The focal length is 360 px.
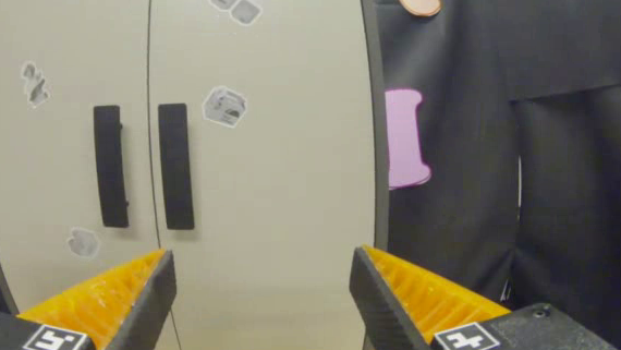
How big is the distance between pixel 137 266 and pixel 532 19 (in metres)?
1.251

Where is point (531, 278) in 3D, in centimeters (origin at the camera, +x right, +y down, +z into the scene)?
(83.9, 47.6, 107.4)

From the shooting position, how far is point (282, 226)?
401 millimetres

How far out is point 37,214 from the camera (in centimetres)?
33.6

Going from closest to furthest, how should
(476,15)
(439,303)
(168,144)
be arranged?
(439,303) → (168,144) → (476,15)

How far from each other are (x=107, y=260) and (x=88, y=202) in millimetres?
86

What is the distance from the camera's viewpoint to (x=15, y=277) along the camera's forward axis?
0.340 metres

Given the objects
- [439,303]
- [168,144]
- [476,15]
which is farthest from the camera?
[476,15]

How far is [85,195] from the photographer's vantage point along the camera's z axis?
34.7cm

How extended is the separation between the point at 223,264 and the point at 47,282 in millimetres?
251

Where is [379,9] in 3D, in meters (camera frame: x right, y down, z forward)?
(0.236, -0.571, 0.963)

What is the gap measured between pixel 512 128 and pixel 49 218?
1.282 metres

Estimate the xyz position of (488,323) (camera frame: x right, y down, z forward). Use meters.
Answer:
(0.053, 0.050, 0.083)

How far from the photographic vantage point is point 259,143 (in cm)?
38.1

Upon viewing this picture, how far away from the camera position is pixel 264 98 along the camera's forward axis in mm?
374

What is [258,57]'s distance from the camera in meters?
0.366

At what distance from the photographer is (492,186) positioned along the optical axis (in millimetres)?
1093

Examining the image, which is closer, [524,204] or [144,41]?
[144,41]

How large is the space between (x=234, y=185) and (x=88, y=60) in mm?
241

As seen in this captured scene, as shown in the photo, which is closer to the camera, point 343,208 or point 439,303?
point 439,303

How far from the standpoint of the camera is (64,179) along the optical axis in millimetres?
338

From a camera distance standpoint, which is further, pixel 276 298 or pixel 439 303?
pixel 276 298

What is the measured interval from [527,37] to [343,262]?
1039mm
